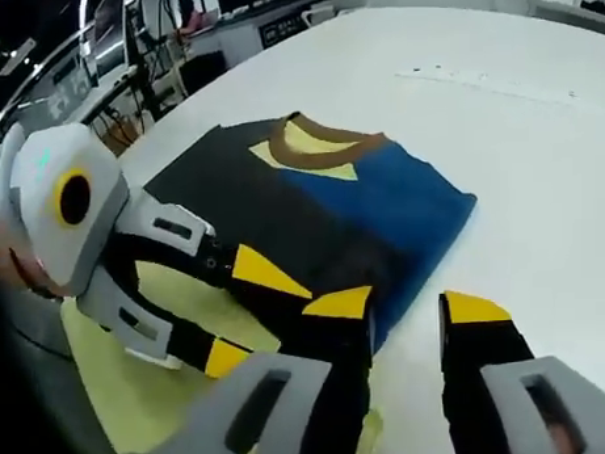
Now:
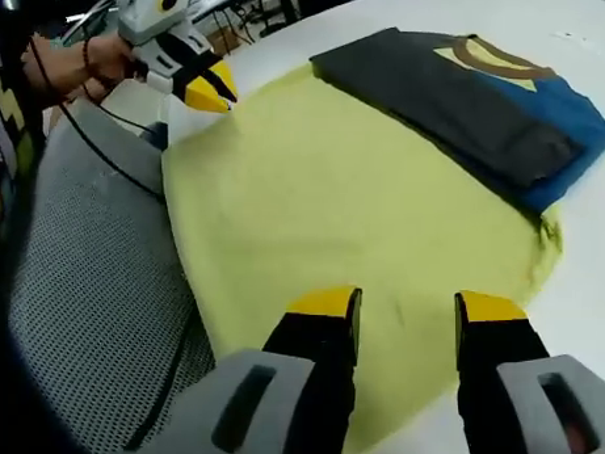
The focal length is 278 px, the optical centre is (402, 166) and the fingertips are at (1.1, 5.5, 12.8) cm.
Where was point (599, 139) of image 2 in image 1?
[442, 232]
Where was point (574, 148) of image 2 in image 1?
[399, 266]
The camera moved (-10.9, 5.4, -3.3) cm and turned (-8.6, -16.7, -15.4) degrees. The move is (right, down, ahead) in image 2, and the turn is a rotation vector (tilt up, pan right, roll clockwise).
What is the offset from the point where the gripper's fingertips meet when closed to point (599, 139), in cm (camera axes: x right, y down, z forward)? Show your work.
Match in image 1: (442, 232)
Lens distortion: too large to triangulate
Depth ≈ 20.1 cm
Right of the camera ≈ 17.4 cm
Down from the camera ≈ -2.3 cm
From the fingertips = (right, down, depth) - fingertips = (17.4, -2.3, 20.1) - (1.1, 5.5, 12.8) = (16.3, -7.8, 7.3) cm
Between the fingers? no
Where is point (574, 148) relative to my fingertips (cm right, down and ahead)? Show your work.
Match in image 1: (399, 266)
Lens distortion: too large to triangulate
Depth ≈ 19.5 cm
Right of the camera ≈ 14.0 cm
Down from the camera ≈ -1.4 cm
From the fingertips = (right, down, depth) - fingertips = (14.0, -1.4, 19.5) - (1.1, 5.5, 12.8) = (12.9, -6.9, 6.7) cm
Between the fingers? no
